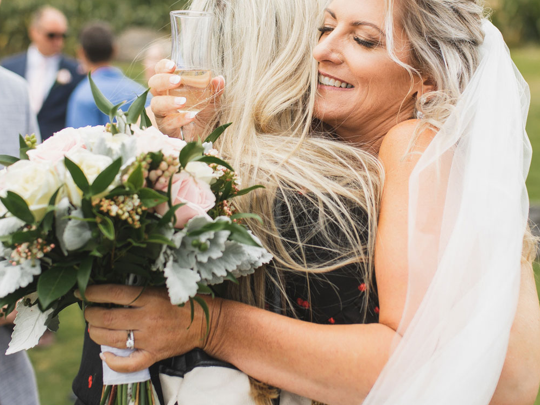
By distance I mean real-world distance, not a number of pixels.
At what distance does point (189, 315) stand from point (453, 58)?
107 cm

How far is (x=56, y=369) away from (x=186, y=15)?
4.78 m

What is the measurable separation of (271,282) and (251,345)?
20 cm

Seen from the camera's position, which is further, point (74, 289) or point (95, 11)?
point (95, 11)

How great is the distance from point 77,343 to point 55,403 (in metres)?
1.18

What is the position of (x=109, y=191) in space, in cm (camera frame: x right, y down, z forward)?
(-32, -2, 141)

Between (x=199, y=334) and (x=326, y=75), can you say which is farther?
(x=326, y=75)

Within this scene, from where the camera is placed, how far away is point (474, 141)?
6.12 ft

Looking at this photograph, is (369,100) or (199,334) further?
(369,100)

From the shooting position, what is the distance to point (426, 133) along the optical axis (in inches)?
73.9

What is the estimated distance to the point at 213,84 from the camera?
6.71 ft

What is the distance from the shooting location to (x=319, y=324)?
1681 millimetres

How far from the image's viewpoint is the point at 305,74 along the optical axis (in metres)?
2.07

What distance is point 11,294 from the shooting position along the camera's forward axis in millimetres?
1564

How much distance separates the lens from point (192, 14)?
1894mm

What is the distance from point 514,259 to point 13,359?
1945mm

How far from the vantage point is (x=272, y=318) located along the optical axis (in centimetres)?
168

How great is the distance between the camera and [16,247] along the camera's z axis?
4.75ft

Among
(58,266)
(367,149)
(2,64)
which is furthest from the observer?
(2,64)

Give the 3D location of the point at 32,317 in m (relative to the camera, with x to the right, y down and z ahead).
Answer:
(-0.54, 0.26, 1.64)

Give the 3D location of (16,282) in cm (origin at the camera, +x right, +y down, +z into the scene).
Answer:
(-51, 16, 143)

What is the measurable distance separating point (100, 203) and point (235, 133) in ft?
2.12

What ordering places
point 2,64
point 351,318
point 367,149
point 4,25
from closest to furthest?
point 351,318, point 367,149, point 2,64, point 4,25
